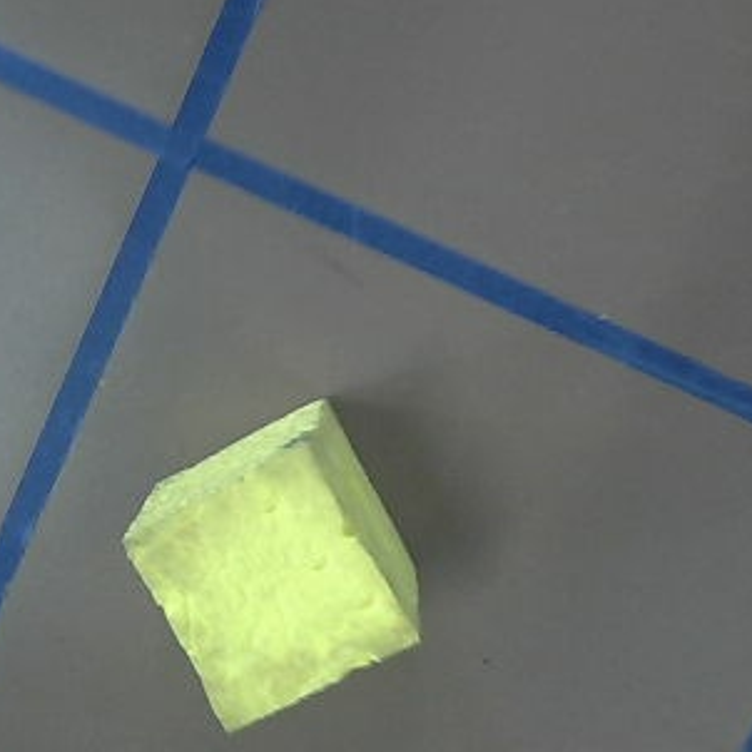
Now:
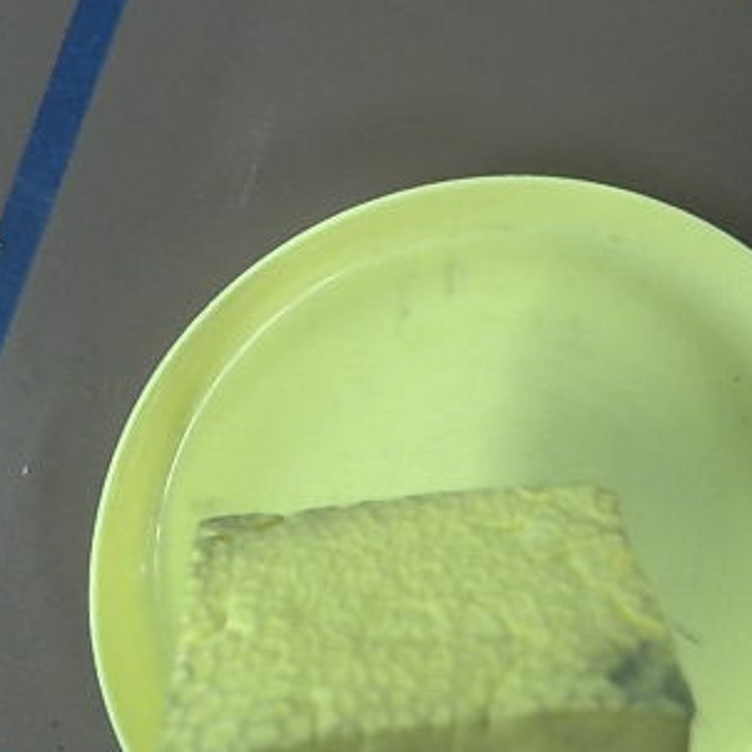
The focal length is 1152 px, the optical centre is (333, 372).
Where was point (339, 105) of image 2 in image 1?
out of view
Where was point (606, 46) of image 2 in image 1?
out of view
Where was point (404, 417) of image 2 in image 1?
out of view
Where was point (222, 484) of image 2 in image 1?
out of view
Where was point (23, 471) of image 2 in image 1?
out of view
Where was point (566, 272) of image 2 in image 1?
out of view
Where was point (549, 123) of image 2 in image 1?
out of view
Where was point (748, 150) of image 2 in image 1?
out of view
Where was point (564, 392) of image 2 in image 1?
out of view
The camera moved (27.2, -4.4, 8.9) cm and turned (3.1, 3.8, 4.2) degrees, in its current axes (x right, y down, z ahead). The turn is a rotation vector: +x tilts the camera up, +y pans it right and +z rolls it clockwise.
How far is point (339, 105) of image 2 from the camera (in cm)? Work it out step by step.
Same point in image 1: out of view, so can't triangulate
Estimated depth ≈ 26.3 cm
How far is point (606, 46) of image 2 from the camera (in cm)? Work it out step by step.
Same point in image 1: out of view, so can't triangulate
Estimated depth ≈ 26.4 cm
